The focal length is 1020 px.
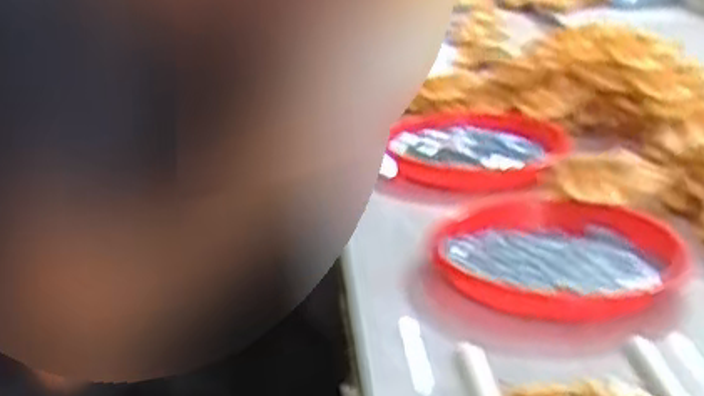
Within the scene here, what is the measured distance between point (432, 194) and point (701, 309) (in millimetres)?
293

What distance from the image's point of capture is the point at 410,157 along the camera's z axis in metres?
1.102

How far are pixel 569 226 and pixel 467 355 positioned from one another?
0.272 m

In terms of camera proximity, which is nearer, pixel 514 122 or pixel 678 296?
pixel 678 296

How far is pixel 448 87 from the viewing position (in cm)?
124.4

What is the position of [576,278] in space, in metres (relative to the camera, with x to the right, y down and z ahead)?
(0.181, 0.065, 0.823)

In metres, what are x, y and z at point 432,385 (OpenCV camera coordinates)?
(0.051, 0.119, 0.645)

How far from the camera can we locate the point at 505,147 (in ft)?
3.699

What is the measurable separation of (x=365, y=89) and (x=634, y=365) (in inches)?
30.92

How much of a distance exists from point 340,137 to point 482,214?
582 millimetres

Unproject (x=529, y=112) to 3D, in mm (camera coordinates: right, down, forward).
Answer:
(211, -101, 1215)

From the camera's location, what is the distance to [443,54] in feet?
4.936

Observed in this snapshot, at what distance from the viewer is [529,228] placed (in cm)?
89.4

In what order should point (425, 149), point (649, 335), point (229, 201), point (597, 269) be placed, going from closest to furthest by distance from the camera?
point (649, 335), point (597, 269), point (425, 149), point (229, 201)

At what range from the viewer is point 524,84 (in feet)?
4.142

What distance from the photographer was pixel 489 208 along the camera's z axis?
92.9 centimetres

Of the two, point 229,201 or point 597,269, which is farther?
point 229,201

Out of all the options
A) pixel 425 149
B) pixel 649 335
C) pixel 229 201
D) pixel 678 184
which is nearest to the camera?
pixel 649 335

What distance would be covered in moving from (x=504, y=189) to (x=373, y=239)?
18.1 centimetres

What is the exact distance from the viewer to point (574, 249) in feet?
2.818

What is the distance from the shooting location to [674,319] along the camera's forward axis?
2.432ft

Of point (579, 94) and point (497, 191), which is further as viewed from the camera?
point (579, 94)

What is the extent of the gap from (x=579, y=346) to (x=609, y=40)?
59.4 centimetres
